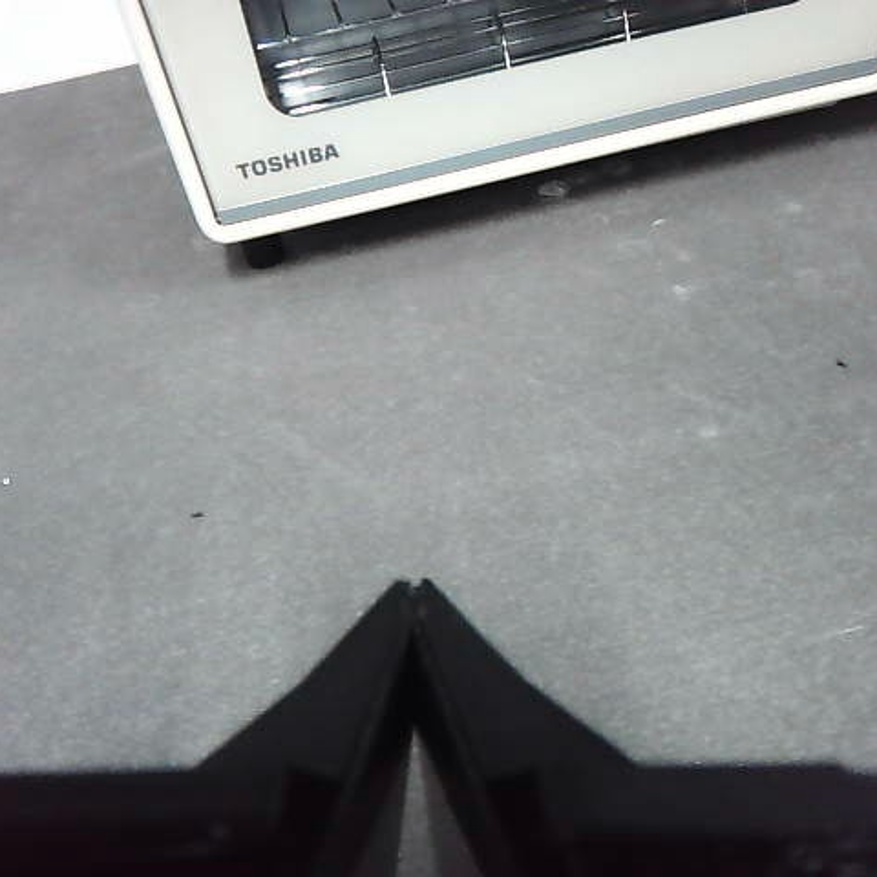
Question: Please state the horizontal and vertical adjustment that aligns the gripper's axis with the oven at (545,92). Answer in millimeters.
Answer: right by 54 millimeters and up by 85 millimeters

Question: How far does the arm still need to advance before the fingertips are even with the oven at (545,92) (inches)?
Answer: 10.6 inches

